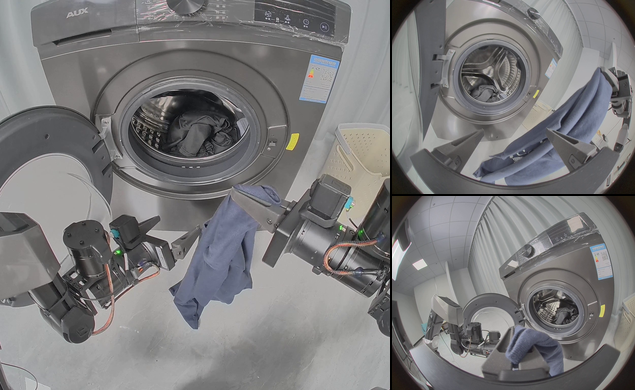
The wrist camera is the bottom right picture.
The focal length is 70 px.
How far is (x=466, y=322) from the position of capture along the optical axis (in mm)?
361

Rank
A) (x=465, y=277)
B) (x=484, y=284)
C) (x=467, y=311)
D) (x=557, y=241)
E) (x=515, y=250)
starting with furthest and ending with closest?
(x=465, y=277)
(x=484, y=284)
(x=515, y=250)
(x=467, y=311)
(x=557, y=241)

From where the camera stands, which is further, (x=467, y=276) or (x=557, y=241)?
(x=467, y=276)

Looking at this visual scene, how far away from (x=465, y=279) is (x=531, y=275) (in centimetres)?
507.9

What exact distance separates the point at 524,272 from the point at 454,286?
492.9cm

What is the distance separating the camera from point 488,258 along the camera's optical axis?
1526 mm

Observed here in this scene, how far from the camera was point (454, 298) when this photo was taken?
2.48m

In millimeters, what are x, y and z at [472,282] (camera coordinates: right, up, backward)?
(-2858, 705, -4104)

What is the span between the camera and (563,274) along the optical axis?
0.21 m

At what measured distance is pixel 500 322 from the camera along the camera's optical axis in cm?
40.4

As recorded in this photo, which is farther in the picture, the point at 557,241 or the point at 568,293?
the point at 568,293

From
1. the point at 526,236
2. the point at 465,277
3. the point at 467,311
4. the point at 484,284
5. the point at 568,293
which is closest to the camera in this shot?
the point at 568,293

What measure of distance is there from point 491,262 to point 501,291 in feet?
2.52

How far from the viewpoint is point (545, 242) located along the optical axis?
20.0cm

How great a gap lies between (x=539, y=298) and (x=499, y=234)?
1347 mm

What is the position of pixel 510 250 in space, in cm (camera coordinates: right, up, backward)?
(-4.5, 68.7, -94.5)

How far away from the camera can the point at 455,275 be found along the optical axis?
11.713 ft

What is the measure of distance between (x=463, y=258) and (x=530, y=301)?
4.79 meters

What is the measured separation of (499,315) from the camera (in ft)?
1.33

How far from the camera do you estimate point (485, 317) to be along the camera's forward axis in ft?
1.27

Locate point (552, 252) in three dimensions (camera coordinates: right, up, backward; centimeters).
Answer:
(14.6, 15.0, -19.7)

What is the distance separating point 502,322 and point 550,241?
0.49 meters

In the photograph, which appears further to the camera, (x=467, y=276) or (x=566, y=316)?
(x=467, y=276)
